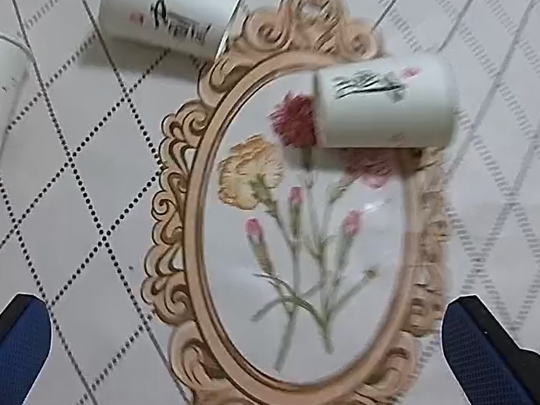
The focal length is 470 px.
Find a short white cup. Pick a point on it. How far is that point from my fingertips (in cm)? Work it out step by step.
Where the fingertips would meet: pixel (249, 294), depth ≈ 12.9 cm
Short white cup: pixel (384, 111), depth ≈ 29.0 cm
Forward = object depth − fingertip depth = 29.0 − 12.9 = 16.1 cm
Right of the fingertips ≈ 8.7 cm
Down from the fingertips ≈ -7.0 cm
Distance = √(forward² + right² + down²) = √(16.1² + 8.7² + (-7.0)²) = 19.6 cm
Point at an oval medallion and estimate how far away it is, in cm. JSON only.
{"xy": [303, 257], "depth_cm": 31.6}
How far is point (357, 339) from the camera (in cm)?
30.1
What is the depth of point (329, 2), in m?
0.379
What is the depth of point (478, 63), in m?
0.373
